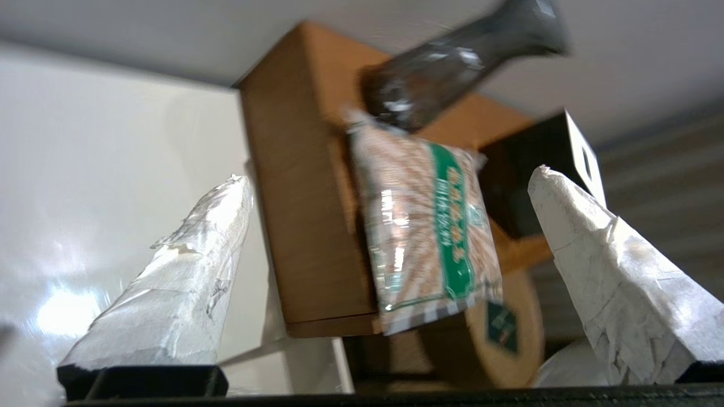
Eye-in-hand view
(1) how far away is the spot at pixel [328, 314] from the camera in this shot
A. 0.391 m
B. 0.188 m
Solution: A. 0.391 m
